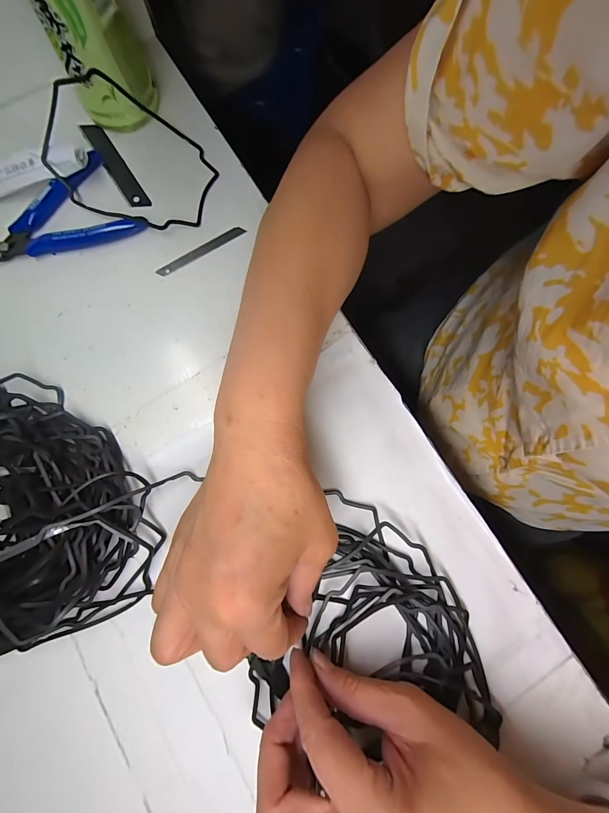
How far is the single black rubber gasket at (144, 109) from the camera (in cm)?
24.5
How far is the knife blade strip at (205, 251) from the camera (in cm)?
25.8
